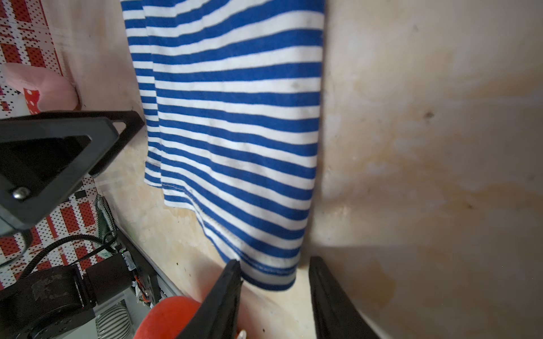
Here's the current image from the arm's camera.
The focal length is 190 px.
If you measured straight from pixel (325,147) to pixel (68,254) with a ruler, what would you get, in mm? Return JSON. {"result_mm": 773}
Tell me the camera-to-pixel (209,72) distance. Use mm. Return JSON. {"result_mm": 97}
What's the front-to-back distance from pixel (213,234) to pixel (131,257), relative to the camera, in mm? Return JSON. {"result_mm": 229}
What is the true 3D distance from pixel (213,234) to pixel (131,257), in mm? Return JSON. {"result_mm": 339}
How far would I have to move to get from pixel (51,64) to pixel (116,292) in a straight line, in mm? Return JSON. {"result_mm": 547}
